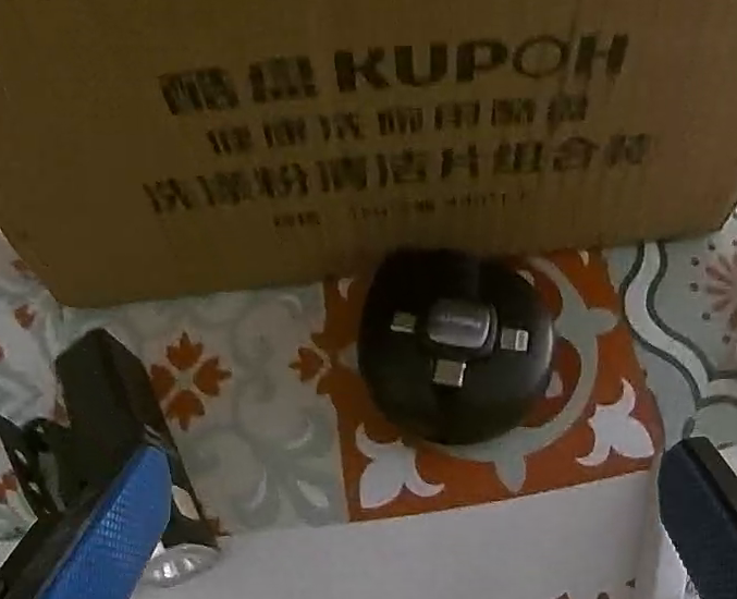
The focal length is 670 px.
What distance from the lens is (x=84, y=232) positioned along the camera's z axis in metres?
0.178

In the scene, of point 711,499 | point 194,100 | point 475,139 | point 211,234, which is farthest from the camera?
point 211,234

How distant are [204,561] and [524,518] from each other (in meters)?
0.087

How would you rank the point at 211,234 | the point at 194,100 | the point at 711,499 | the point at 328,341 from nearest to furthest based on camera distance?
the point at 711,499, the point at 194,100, the point at 211,234, the point at 328,341

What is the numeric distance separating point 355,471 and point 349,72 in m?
0.107

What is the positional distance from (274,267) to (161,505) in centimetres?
10.2

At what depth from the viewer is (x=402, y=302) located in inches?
7.16

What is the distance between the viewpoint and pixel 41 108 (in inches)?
5.34

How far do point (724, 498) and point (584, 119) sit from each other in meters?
0.102

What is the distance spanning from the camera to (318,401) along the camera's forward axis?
7.70 inches

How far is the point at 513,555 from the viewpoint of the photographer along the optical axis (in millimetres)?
168

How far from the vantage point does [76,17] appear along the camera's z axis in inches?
4.59

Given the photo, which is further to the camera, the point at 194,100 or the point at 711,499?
the point at 194,100

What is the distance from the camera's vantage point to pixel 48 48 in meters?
0.122

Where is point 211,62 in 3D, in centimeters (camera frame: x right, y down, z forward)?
(-3.3, -4.9, 13.1)

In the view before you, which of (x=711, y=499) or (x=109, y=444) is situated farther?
(x=109, y=444)

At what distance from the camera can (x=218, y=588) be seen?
16.9 cm

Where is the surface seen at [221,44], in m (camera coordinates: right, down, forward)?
(-0.031, -0.051, 0.127)

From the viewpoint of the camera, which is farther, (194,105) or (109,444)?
(109,444)

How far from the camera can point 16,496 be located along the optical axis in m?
0.185

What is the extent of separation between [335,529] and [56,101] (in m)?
0.129

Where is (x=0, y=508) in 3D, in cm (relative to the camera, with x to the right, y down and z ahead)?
(-11.8, 6.7, 18.3)

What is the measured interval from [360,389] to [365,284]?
0.036 metres
